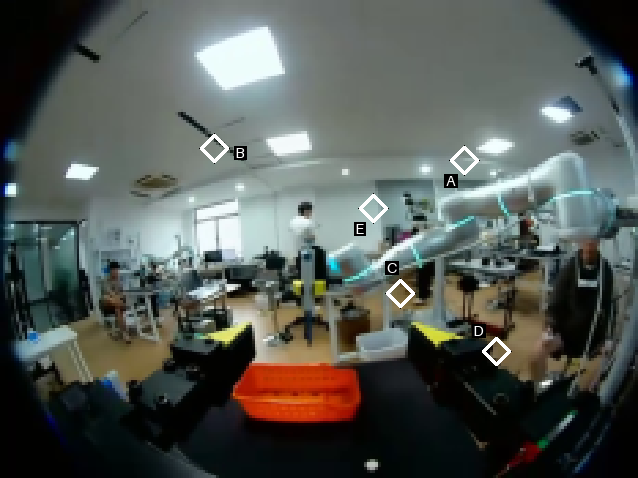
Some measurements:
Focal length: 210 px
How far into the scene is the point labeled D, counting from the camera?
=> It's about 4.5 feet away.
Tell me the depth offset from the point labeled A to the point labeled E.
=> 5.7 feet.
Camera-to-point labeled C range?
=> It's 12.5 feet away.
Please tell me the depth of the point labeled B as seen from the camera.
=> I'd estimate 8.0 feet.
